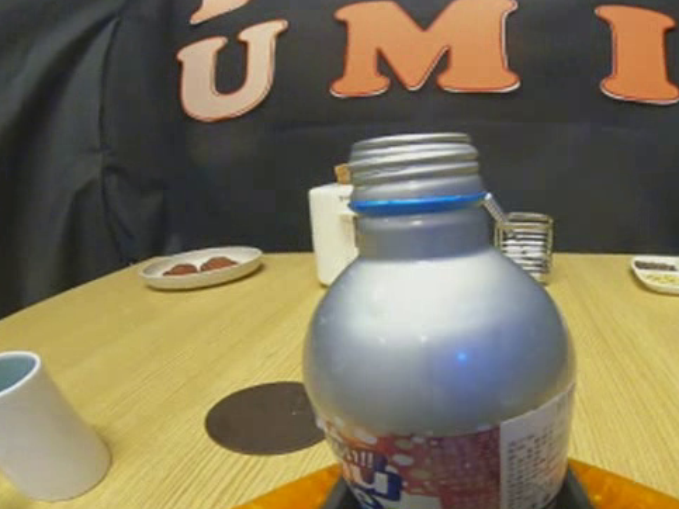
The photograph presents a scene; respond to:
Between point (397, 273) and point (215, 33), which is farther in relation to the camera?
point (215, 33)

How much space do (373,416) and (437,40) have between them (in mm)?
888

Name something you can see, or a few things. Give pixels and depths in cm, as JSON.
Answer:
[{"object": "coaster", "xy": [262, 418], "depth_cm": 31.9}]

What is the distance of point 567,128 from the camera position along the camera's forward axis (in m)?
0.734

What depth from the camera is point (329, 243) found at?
662 mm

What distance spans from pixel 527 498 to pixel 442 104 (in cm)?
83.7

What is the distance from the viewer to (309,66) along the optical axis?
2.930 ft

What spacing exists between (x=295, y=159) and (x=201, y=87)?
0.352 meters

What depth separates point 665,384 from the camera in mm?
275

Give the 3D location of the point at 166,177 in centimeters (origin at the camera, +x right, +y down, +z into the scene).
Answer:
(-45.1, -22.9, 108.7)

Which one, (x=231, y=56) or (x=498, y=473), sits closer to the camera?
(x=498, y=473)

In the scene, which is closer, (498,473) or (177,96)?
(498,473)

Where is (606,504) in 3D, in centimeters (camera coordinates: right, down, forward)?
(7.0, 8.0, 9.0)

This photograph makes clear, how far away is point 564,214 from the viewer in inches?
30.27

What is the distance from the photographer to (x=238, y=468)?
0.828 feet

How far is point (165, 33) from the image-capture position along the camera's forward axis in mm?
1010

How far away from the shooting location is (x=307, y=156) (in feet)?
3.071

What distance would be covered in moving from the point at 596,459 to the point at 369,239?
0.231m
